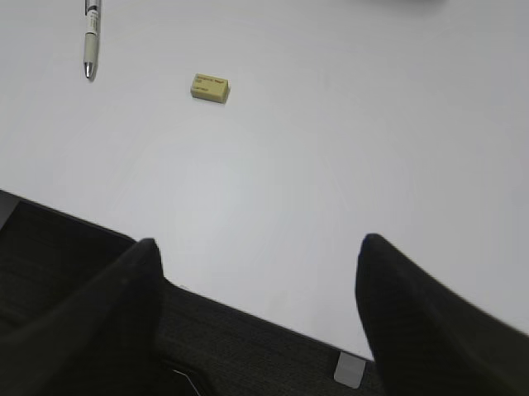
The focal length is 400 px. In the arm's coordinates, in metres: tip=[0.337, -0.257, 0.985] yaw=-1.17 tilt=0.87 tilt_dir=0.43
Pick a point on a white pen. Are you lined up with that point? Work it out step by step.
White pen: pixel (91, 39)
Spot straight below the gripper: (272, 361)
Gap right in the image ≈ -0.173 m
Gap up in the image ≈ 0.283 m
Image right, in the arm's axes = (cos(yaw), sin(yaw)) = (cos(-1.17), sin(-1.17)) = (0.390, -0.921)
Image up, in the arm's axes = (-sin(yaw), cos(yaw)) = (0.921, 0.390)
Move = gap right * image right + gap up * image up = -0.173 * (0.390, -0.921) + 0.283 * (0.921, 0.390) = (0.193, 0.270) m
Target = tip + move = (0.337, -0.257) + (0.193, 0.270) = (0.530, 0.013) m
Distance to move = sqrt(0.193^2 + 0.270^2) = 0.332 m
Lined up (within 0.02 m)? 0.332 >= 0.02, so no
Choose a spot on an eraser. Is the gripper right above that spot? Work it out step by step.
Eraser: pixel (210, 88)
Spot straight below the gripper: (272, 361)
Gap right in the image ≈ -0.050 m
Gap up in the image ≈ 0.216 m
Image right, in the arm's axes = (cos(yaw), sin(yaw)) = (cos(-1.17), sin(-1.17)) = (0.390, -0.921)
Image up, in the arm's axes = (-sin(yaw), cos(yaw)) = (0.921, 0.390)
Move = gap right * image right + gap up * image up = -0.050 * (0.390, -0.921) + 0.216 * (0.921, 0.390) = (0.179, 0.130) m
Target = tip + move = (0.337, -0.257) + (0.179, 0.130) = (0.516, -0.127) m
Distance to move = sqrt(0.179^2 + 0.130^2) = 0.221 m
Lined up (within 0.02 m)? 0.221 >= 0.02, so no
